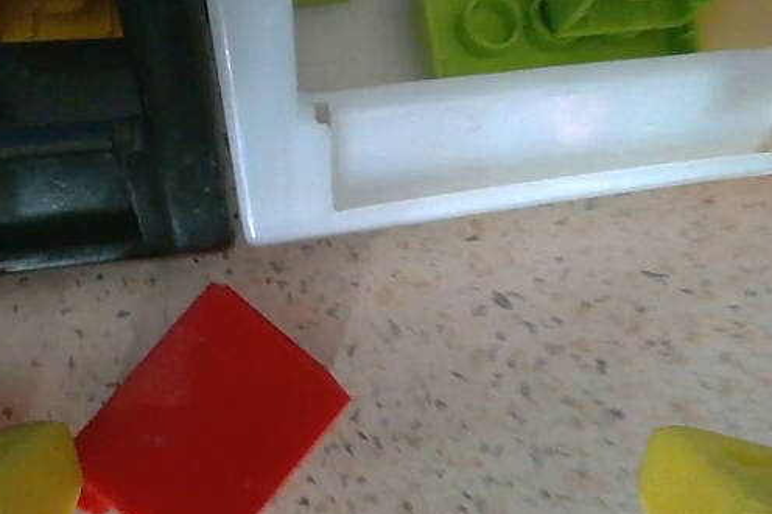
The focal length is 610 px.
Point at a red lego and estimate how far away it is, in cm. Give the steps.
Pixel: (212, 425)
Opposite edges: (129, 375), (273, 496)
Span in the image = √((273 − 129)² + (496 − 375)²) = 188 px
True span ≈ 3.1 cm
Distance from the camera = focal length × true span / span in the image = 610 × 3.1 / 188 = 10.1 cm
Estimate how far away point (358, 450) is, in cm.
13.4
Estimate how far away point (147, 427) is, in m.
0.10
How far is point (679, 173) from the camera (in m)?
0.12
